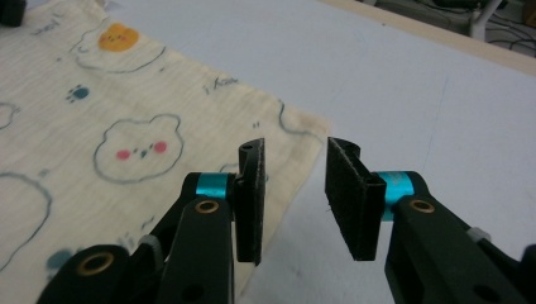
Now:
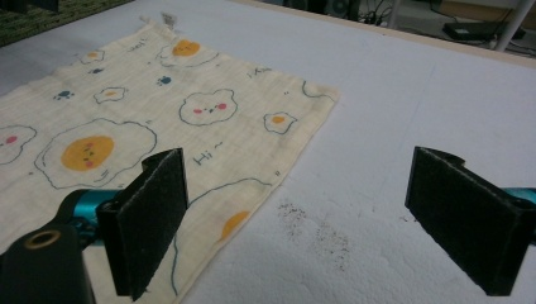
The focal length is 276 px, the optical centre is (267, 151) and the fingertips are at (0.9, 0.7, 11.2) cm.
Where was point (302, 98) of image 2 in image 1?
[277, 135]
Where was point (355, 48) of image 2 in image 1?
[349, 46]
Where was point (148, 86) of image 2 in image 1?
[52, 104]
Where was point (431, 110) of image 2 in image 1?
[446, 153]
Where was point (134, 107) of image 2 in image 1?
[25, 143]
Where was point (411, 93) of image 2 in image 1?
[420, 122]
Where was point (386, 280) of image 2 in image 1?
out of view
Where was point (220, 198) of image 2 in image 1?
out of view
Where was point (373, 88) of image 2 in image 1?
[372, 115]
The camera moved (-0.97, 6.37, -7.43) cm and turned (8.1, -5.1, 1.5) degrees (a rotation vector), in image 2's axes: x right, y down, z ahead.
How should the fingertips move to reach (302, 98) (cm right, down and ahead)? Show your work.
In image 1: (277, 135)
Lens distortion: small
Without the rotation = (277, 135) rotated by (-8.1, 5.1, -1.5) degrees = (302, 174)
Parallax in y = 174 - 98 = 76 px
Pixels from centre = 174 - 151 = 23 px
Depth = (focal length × move down - pixels from centre × move ahead) / parallax = (276 × 6.37 - 23 × (-7.43)) / 76 = (1758.12 - (-170.89)) / 76 = 1929.01 / 76 = 25.4 cm
Right of the camera = (x - centre x) × depth / focal length = (302 - 267) × 25.4 / 276 = 3.2 cm
Down from the camera = (y - centre y) × depth / focal length = (98 - 151) × 25.4 / 276 = -4.9 cm
Offset = (right, down, depth) - fingertips = (3.2, -4.9, 25.4) - (0.9, 0.7, 11.2) = (2.3, -5.6, 14.2) cm
Between the fingers? no
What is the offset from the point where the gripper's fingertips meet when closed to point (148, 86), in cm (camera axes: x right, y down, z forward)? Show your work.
In image 1: (52, 104)
Lens distortion: small
Without the rotation = (52, 104) rotated by (-8.1, 5.1, -1.5) degrees = (91, 150)
Parallax in y = 150 - 86 = 64 px
Pixels from centre = 150 - 151 = -1 px
Depth = (focal length × move down - pixels from centre × move ahead) / parallax = (276 × 6.37 - (-1) × (-7.43)) / 64 = (1758.12 - 7.43) / 64 = 1750.69 / 64 = 27.4 cm
Right of the camera = (x - centre x) × depth / focal length = (148 - 267) × 27.4 / 276 = -11.8 cm
Down from the camera = (y - centre y) × depth / focal length = (86 - 151) × 27.4 / 276 = -6.5 cm
Offset = (right, down, depth) - fingertips = (-11.8, -6.5, 27.4) - (0.9, 0.7, 11.2) = (-12.7, -7.2, 16.2) cm
Between the fingers? no
